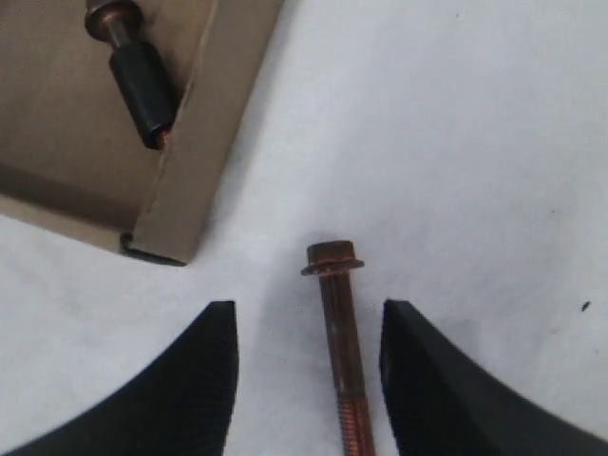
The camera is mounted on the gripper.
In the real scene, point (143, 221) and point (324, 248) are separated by 2.3 inches, point to point.
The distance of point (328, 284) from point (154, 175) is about 3.0 inches.
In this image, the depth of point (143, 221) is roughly 4.6 inches.
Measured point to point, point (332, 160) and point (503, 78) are 2.7 inches apart.
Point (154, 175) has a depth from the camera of 6.7 inches.
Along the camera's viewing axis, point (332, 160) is 6.6 inches out.
